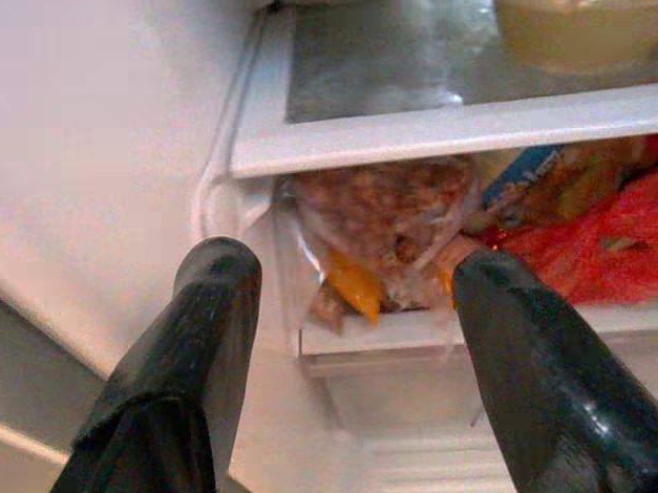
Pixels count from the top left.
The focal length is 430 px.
(1) From the camera, how far is pixel (618, 40)?
A. 210.8 cm
B. 46.6 cm
C. 21.9 cm
D. 99.1 cm
Solution: C. 21.9 cm
(2) Which would the camera see as farther away: pixel (315, 378) or pixel (292, 305)?
A. pixel (315, 378)
B. pixel (292, 305)
Solution: A. pixel (315, 378)
(3) Compute the depth of pixel (621, 312) in camera coordinates.
A. 36.5 cm
B. 20.7 cm
C. 11.8 cm
D. 6.7 cm
Solution: A. 36.5 cm
